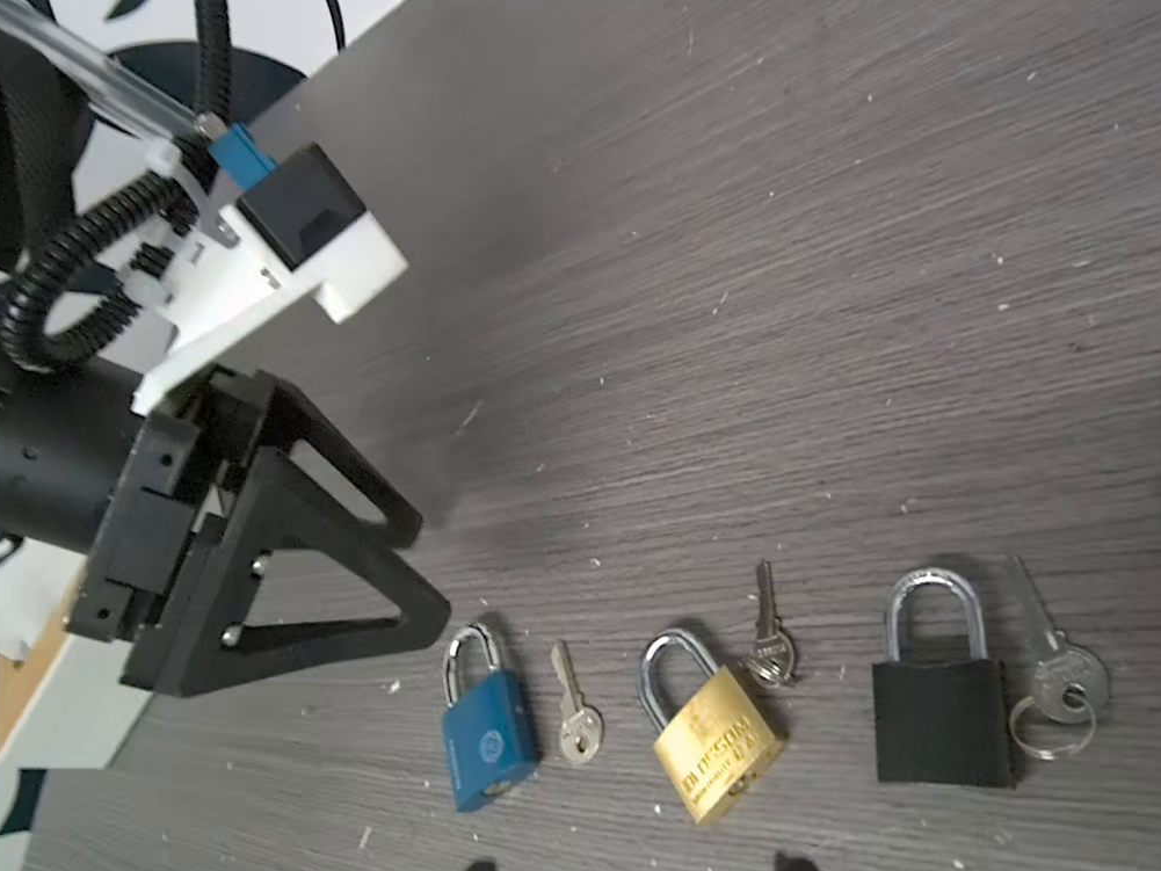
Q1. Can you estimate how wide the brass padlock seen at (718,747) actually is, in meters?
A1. Somewhere near 0.034 meters.

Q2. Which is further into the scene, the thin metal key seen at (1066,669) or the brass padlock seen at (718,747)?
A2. The brass padlock, I'd say.

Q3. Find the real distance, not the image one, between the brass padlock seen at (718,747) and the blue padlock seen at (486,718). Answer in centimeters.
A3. They're about 9.8 centimeters apart.

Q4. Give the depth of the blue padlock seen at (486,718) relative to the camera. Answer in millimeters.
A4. Roughly 284 millimeters from the viewpoint.

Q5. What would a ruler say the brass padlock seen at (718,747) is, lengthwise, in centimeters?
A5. Around 5.4 centimeters long.

